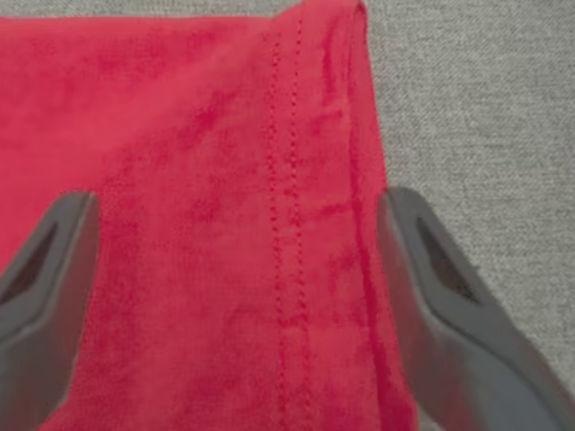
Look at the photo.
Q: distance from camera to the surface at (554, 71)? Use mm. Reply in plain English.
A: The camera is separated from the surface at (554, 71) by 170 mm.
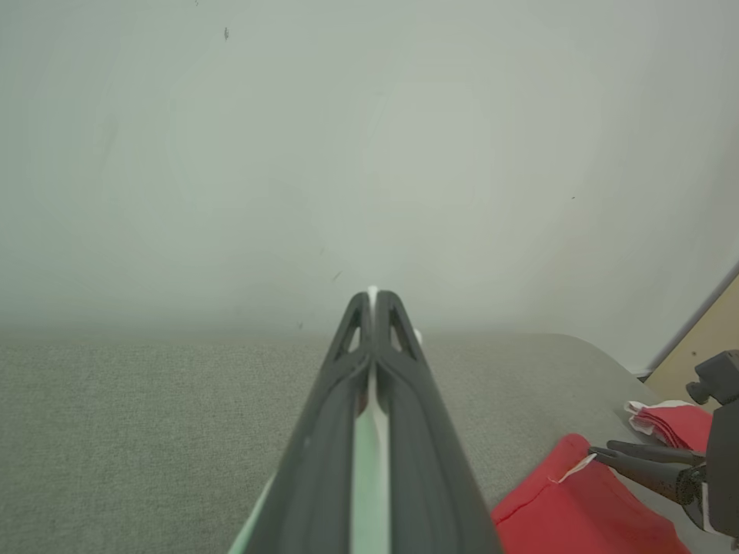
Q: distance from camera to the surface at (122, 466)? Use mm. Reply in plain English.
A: The camera is separated from the surface at (122, 466) by 211 mm.
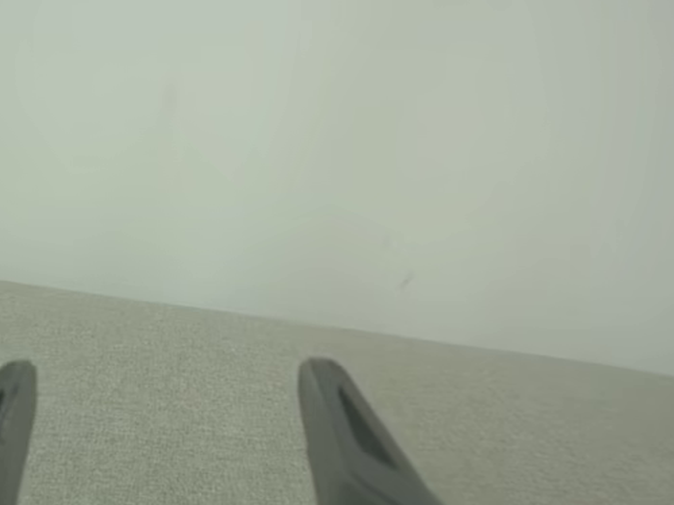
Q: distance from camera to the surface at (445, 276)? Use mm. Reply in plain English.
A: The camera is separated from the surface at (445, 276) by 729 mm.
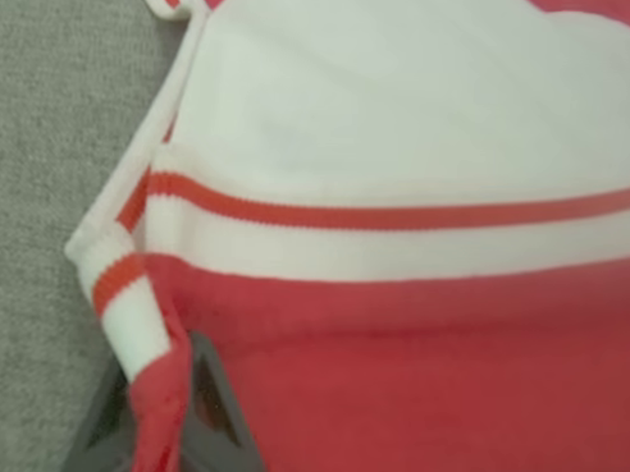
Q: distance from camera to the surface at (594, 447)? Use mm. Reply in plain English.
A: The camera is separated from the surface at (594, 447) by 115 mm.
